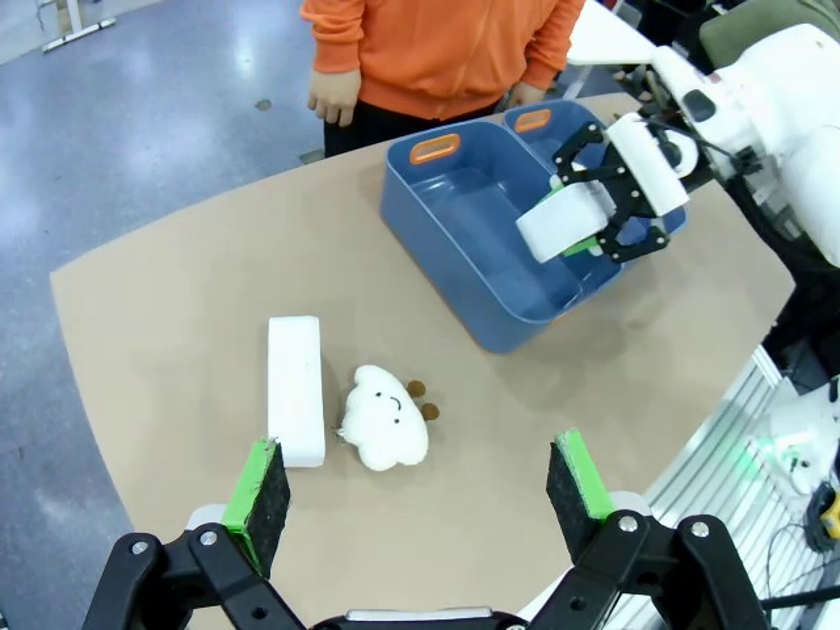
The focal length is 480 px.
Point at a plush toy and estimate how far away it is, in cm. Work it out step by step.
Pixel: (383, 423)
Endpoints: (373, 468), (400, 383)
Size in pixels = √((400 - 373)² + (468 - 383)²) = 89 px
Physical size ≈ 8.7 cm
Depth = focal length · physical size / size in pixels = 480 · 8.7 / 89 = 46.9 cm
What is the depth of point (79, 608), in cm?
89.1
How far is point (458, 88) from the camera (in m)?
0.74
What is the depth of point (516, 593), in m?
0.42
